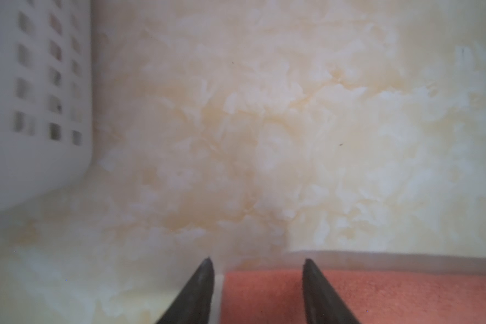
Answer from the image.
With the gripper at the image centre, which of its sides is less likely to bump the white basket near (44, 28), right or left? Answer: right
With sorted(objs, key=lambda o: -o.x), would the orange towel near (392, 300) appear after or before a detection at the image's centre column? Answer: before
If I poke the orange towel near (392, 300) on its right side, will it slide toward the centre of the photo? Answer: yes
